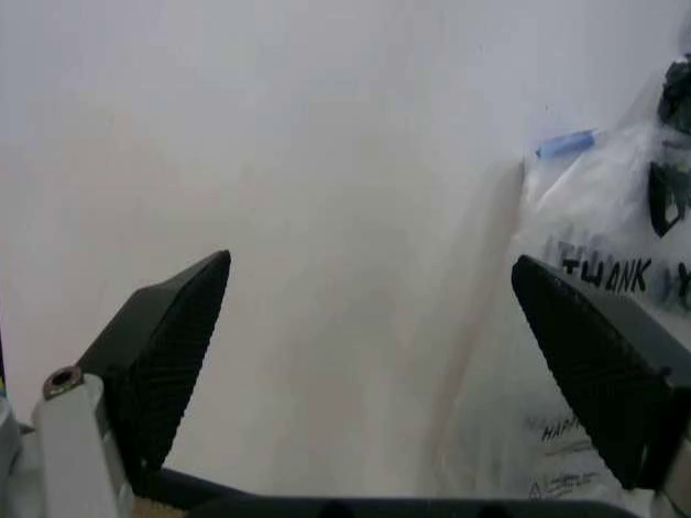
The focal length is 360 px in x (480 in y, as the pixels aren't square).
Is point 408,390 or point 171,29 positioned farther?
point 408,390

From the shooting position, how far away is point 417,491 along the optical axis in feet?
1.708

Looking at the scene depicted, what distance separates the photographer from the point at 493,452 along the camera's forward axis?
405 mm

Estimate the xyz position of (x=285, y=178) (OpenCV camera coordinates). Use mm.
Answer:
(-72, -72, 428)

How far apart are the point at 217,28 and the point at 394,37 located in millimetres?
196

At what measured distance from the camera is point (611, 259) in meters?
0.392

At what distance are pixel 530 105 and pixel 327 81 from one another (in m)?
0.226

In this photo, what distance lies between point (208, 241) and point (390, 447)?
329mm

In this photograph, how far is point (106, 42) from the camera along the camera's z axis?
1.321 ft

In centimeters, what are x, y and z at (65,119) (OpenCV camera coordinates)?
(-34.0, -12.7, 42.6)

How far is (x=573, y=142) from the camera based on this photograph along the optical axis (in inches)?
14.31

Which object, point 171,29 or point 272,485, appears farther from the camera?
point 272,485

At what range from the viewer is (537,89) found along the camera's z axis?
0.391 m

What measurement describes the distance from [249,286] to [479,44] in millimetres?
344

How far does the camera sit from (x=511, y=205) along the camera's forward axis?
0.422 metres

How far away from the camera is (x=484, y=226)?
0.429 meters

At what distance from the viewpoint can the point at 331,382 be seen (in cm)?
48.9

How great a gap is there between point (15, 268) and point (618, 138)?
0.746m

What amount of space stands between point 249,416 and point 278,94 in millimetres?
333

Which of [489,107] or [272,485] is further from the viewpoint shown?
[272,485]

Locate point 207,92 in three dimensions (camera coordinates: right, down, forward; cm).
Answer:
(-16.0, -14.4, 41.0)
